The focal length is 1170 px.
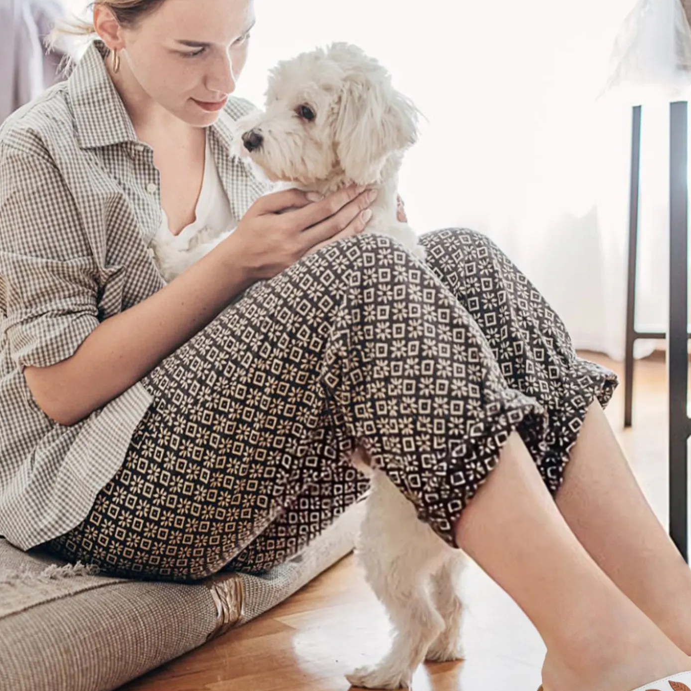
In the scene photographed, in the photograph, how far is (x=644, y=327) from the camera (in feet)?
9.47

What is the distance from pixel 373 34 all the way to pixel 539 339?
310 cm

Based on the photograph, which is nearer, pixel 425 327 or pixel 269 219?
pixel 425 327

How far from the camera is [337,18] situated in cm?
402

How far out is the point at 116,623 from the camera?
44.3 inches

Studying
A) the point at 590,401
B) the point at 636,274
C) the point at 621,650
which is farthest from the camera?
the point at 636,274

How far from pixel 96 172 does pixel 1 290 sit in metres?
0.16

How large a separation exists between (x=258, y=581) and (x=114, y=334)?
0.37 metres

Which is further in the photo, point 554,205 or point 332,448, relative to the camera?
point 554,205

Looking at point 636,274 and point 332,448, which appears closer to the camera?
point 332,448

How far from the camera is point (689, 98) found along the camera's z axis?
1441mm

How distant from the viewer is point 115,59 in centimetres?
135

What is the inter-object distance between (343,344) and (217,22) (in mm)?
461

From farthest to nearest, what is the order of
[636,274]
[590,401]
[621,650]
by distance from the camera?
[636,274], [590,401], [621,650]

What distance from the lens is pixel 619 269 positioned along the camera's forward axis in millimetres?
3835

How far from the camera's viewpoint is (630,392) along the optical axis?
9.06ft

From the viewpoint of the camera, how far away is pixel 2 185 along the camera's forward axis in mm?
1196

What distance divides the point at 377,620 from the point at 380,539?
320 mm

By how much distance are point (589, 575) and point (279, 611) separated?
0.58m

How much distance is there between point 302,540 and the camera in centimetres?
131

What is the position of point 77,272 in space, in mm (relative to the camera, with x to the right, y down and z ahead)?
(-271, -74, 1195)

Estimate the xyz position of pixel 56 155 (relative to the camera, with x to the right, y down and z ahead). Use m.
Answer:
(-0.29, -0.19, 1.21)

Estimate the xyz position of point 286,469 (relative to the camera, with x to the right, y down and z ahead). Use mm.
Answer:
(-54, 114, 1080)
